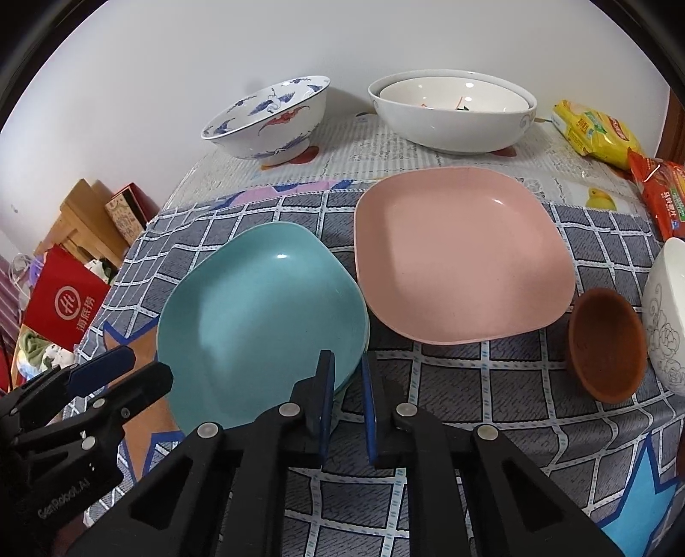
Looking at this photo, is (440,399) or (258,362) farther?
(258,362)

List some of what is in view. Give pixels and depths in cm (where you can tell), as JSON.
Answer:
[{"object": "pink square plate", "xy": [458, 257], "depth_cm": 16.9}, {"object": "teal square plate", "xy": [261, 317], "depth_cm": 17.3}, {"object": "small brown bowl", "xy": [608, 343]}, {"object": "blue-and-white crane bowl", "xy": [270, 124], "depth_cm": 22.6}, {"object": "white patterned bowl", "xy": [668, 317]}]

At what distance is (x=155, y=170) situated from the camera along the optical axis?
0.459 metres

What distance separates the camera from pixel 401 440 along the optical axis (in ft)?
0.224

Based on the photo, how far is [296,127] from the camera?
0.248 metres

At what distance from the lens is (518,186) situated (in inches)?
6.39

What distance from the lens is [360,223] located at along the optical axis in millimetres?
176

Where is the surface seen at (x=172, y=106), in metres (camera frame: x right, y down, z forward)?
(-0.339, -0.359, 0.328)

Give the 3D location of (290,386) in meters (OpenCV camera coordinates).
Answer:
(-0.034, 0.055, 0.144)

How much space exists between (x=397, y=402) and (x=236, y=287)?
0.150m

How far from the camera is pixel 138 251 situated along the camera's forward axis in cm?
29.2

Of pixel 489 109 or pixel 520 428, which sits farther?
pixel 489 109

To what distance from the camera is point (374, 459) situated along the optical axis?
0.209 ft

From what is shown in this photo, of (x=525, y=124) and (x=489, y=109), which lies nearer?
(x=525, y=124)

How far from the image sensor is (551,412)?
0.345 feet

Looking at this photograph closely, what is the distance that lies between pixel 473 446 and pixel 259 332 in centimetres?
14.5

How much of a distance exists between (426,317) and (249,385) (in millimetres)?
117

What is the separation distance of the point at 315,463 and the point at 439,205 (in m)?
0.193
